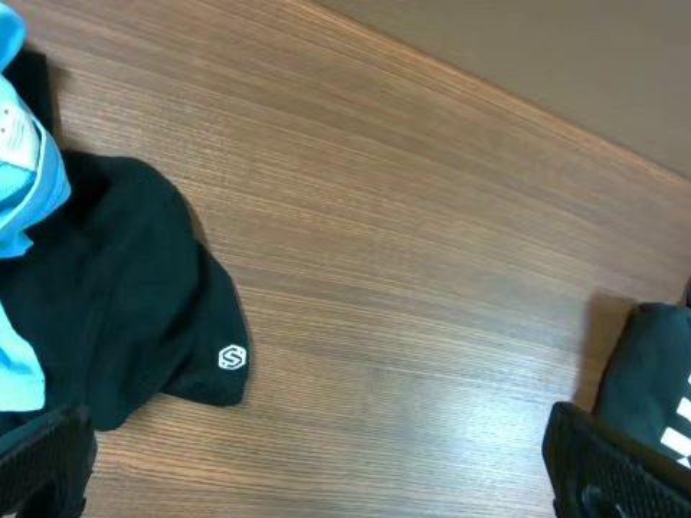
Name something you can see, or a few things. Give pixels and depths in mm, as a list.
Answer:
- logo (233, 359): 308 mm

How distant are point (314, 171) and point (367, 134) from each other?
6.1 cm

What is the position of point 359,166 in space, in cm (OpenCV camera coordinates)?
(1.1, -7.6, 38.7)

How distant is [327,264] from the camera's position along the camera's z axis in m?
0.365

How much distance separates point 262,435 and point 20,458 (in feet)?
0.900

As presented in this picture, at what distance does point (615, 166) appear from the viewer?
0.505 meters

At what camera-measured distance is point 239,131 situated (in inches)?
13.85

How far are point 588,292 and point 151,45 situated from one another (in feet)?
1.457

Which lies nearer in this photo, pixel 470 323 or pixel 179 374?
pixel 179 374

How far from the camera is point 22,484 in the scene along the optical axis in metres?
0.071

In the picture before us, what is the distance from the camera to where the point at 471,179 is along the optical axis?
430mm

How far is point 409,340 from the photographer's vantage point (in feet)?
1.257

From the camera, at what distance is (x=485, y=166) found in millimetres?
438

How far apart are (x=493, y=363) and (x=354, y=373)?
0.131 m

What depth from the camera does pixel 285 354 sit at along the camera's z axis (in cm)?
34.2

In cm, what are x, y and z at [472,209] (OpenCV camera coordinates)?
(11.4, -4.5, 42.6)

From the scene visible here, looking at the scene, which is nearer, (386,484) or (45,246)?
(45,246)
